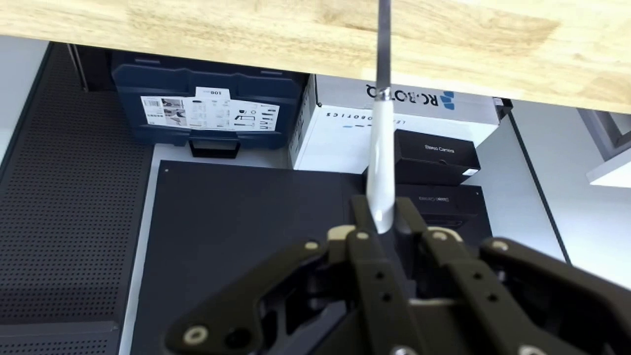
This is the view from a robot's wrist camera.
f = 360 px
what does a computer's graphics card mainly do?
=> it mainly handles drawing the images and video that show up on the screen.
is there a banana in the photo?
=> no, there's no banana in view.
What depth would a depth sensor at the camera report for point (361, 141) in inches?
=> 32.6
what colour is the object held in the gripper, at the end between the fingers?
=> the end between the fingers is white.
Please tell me the depth of the white handle at (381, 162) as seen from the camera. Give it in inches.
=> 6.2
Is it more than 10 inches from the camera to point (148, 327)?
=> Yes
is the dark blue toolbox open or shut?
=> the dark blue toolbox is shut.
If I'm looking through this camera, how far away is point (458, 254) in inches?
=> 4.5
